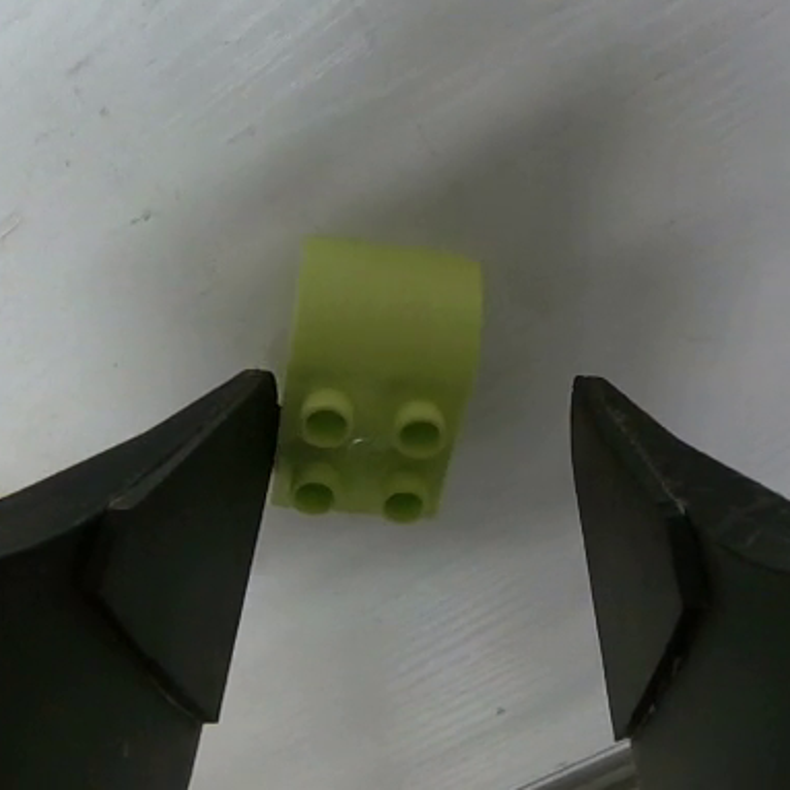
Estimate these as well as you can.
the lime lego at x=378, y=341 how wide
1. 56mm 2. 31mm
2.
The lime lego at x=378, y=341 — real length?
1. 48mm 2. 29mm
1.
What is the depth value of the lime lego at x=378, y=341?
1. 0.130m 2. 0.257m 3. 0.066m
1.
